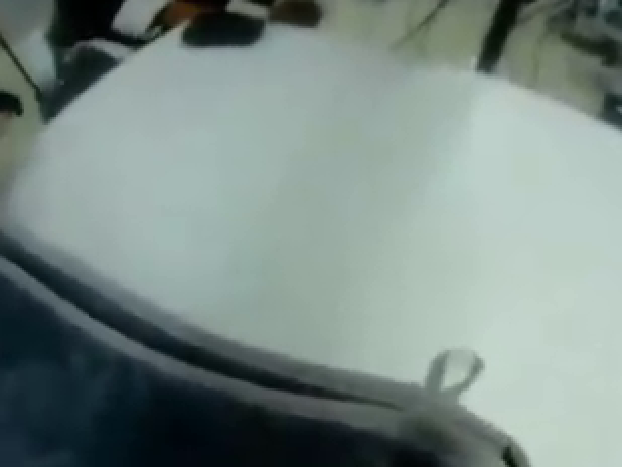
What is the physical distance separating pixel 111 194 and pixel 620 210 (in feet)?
1.39

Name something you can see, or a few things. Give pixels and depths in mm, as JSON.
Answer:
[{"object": "small loop tag", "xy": [457, 371], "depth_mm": 206}, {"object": "table", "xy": [570, 266], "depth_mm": 262}]

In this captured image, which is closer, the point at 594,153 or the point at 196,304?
the point at 196,304

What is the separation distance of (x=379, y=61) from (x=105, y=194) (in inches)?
12.49

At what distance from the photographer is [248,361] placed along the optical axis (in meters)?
0.21

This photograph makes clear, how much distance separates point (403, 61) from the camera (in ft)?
1.50

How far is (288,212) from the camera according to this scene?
0.921ft

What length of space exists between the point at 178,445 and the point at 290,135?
242 millimetres

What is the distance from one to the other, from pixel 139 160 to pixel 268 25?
0.29m

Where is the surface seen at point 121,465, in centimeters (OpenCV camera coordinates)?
(-9.7, 9.9, 16.6)

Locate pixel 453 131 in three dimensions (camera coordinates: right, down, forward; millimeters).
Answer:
(123, -95, 363)

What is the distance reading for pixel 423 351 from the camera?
215mm

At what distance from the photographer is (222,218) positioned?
27.5 centimetres

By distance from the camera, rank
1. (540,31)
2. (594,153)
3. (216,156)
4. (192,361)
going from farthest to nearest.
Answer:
(540,31) → (594,153) → (216,156) → (192,361)

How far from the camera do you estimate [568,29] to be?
117.43 inches

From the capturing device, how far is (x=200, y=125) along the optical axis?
34.6 cm

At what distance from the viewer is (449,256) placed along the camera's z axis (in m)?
0.26

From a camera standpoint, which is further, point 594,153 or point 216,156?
point 594,153
